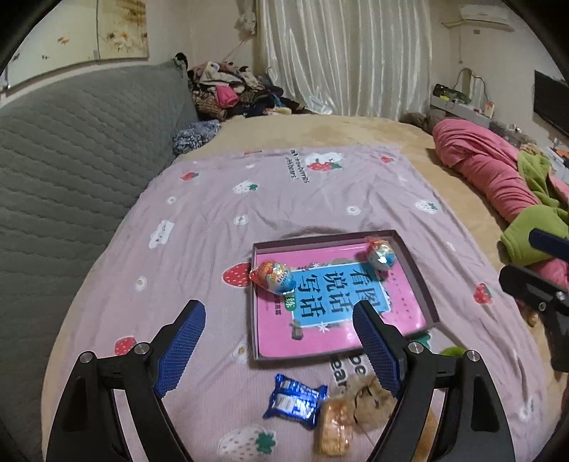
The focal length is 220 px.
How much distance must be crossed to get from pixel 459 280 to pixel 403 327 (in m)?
0.189

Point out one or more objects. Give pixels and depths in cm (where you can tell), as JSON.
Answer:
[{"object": "furry brown scrunchie", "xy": [370, 402], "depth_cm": 20.1}, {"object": "blue snack packet", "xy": [295, 400], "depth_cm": 23.2}, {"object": "shallow dark box", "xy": [420, 281], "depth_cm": 34.3}, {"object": "curtain", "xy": [349, 57]}, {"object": "grey quilted headboard", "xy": [82, 149]}, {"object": "pink rolled duvet", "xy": [491, 171]}]

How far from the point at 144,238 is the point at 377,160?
79.7cm

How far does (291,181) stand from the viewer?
62.1cm

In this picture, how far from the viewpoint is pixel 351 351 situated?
27.7 cm

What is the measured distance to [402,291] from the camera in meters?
0.353

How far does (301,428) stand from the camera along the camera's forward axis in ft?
0.699

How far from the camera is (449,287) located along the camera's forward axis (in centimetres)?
33.9

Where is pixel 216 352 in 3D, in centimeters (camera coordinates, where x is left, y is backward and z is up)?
(10.1, -30.0, -16.8)

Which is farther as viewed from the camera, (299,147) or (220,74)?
(220,74)

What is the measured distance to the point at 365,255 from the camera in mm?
421

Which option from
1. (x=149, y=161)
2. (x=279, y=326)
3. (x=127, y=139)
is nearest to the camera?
(x=279, y=326)

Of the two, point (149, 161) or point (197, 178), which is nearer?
point (197, 178)

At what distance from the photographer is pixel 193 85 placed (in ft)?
4.258

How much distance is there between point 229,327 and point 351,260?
0.258 metres

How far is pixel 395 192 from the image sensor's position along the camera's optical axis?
1.842 feet

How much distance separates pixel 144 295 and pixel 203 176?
1.525ft

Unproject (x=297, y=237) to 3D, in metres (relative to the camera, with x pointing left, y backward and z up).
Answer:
(-0.034, -0.463, 0.013)
